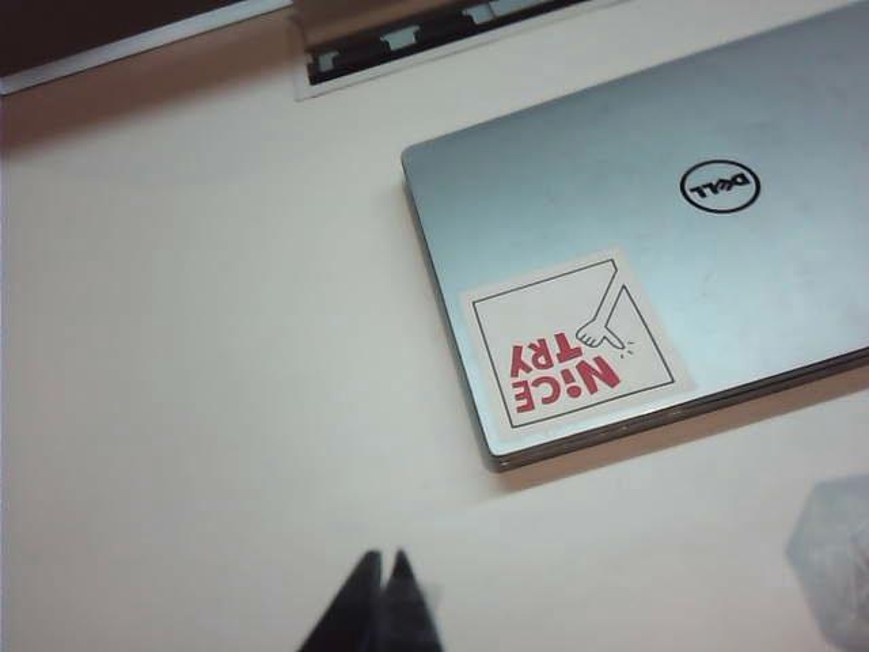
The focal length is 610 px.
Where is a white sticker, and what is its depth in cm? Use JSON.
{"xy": [572, 345], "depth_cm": 29.6}
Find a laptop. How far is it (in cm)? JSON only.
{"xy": [646, 238], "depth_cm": 32.3}
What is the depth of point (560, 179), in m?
0.358
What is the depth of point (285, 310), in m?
0.372
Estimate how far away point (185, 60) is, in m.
0.563
